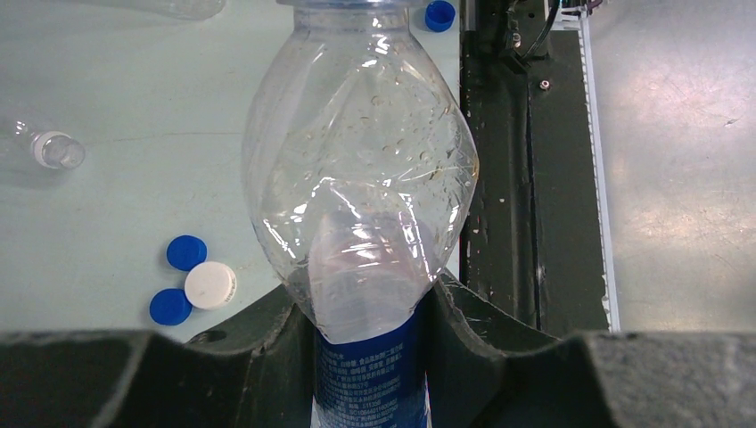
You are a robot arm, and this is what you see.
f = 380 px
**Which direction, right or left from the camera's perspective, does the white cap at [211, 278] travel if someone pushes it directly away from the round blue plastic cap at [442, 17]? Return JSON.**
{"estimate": "left"}

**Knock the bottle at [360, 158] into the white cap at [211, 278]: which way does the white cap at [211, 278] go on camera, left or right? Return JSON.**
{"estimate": "left"}

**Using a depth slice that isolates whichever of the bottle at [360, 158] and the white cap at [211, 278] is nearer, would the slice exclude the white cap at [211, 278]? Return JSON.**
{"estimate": "yes"}

